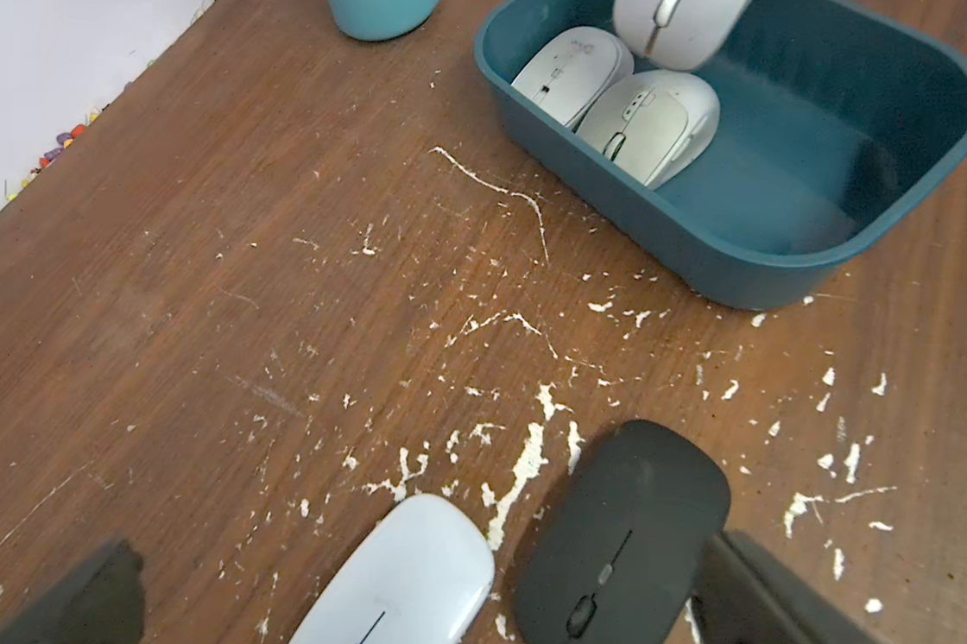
To stop the black mouse at (604,587) from being pushed sideways into the white mouse at (386,623), which side of the black mouse at (604,587) should a stopper go on, right or left, as the camera sees it?
Left.
If the black mouse at (604,587) is tapped gently on its right side as the camera sees it, so it shifts a bit, are the white mouse at (386,623) and the black mouse at (604,587) further apart or closer together afterwards?
Closer together.
